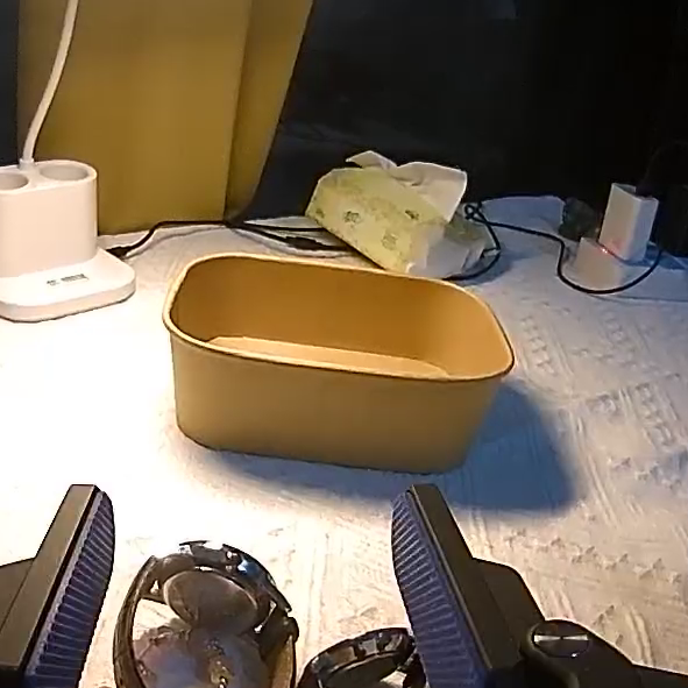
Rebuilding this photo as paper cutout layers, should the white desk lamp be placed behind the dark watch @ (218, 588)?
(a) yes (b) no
a
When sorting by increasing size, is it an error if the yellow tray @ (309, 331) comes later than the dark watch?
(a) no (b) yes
a
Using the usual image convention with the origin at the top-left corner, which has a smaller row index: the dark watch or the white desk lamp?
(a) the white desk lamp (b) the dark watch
a
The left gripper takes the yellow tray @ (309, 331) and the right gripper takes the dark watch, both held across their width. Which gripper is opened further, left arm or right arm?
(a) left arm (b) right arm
a
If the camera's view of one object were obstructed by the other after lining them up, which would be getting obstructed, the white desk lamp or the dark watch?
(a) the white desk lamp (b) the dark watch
a
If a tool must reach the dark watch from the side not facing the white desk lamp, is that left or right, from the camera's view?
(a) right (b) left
a
